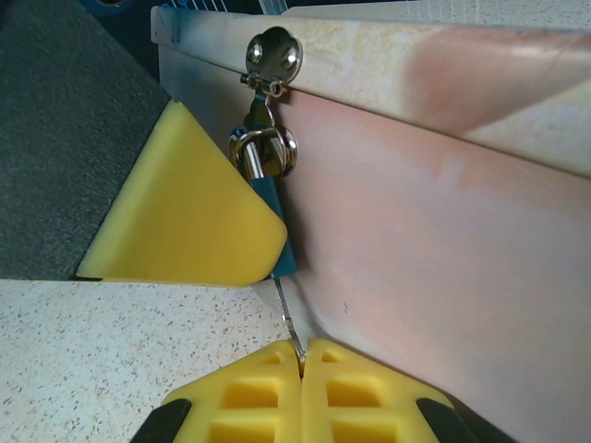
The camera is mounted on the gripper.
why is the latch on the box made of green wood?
it isn't green wood, the latch is shiny silvery metal.
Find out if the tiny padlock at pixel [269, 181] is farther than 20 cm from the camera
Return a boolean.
false
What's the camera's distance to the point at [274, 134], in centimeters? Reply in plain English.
About 8.8 cm from the camera.
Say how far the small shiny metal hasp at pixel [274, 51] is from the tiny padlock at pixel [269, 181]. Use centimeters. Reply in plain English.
I get 3.0 cm.
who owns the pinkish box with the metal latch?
i can't tell who owns it from the photo.
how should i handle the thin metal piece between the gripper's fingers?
grip it gently and don't bend it
